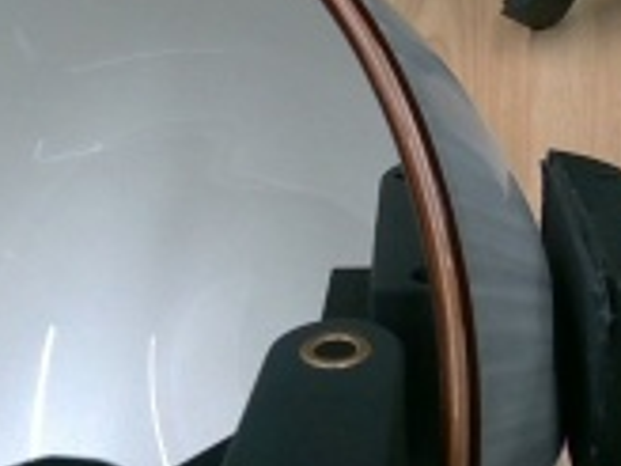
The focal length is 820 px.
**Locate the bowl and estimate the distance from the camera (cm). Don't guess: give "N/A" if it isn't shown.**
(28, 214), 17.9 cm

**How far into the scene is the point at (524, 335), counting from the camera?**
8.6 cm

